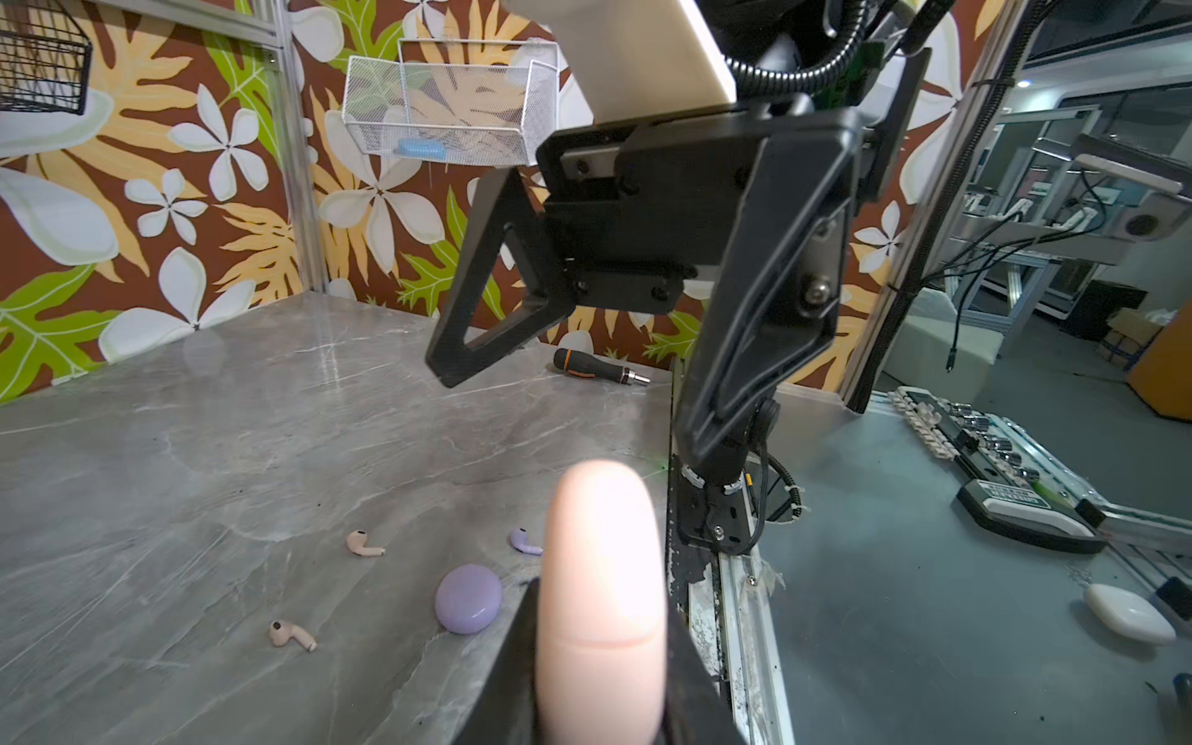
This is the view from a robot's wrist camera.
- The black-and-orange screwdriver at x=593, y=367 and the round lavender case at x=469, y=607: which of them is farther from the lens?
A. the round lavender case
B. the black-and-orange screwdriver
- B
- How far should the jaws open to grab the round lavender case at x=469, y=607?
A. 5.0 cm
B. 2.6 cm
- A
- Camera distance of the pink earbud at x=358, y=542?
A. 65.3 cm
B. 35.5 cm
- B
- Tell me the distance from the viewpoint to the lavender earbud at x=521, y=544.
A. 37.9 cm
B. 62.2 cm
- A
